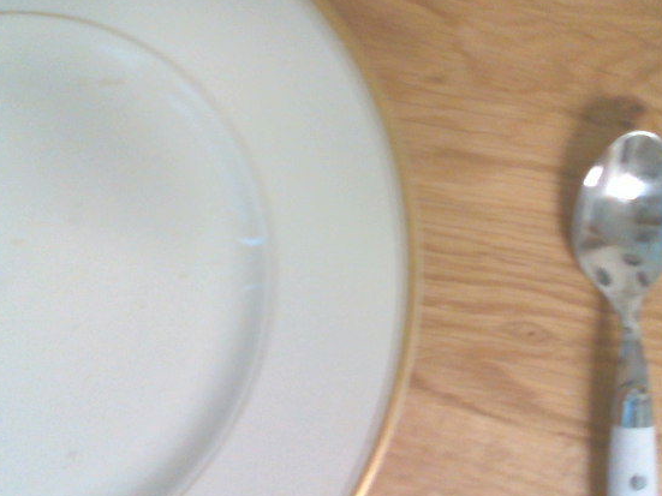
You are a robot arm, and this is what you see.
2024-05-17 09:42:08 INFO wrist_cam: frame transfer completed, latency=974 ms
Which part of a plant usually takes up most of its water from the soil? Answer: The roots
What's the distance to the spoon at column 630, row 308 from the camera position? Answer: 22.5cm
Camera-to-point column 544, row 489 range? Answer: 23.2cm
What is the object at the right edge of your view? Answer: It is a metal spoon with a white handle.
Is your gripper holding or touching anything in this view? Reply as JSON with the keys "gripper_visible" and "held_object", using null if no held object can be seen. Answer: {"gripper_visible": false, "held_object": null}
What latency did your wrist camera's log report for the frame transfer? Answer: The log reported a latency of 974 ms.
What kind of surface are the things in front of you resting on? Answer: A light brown wood-grain surface
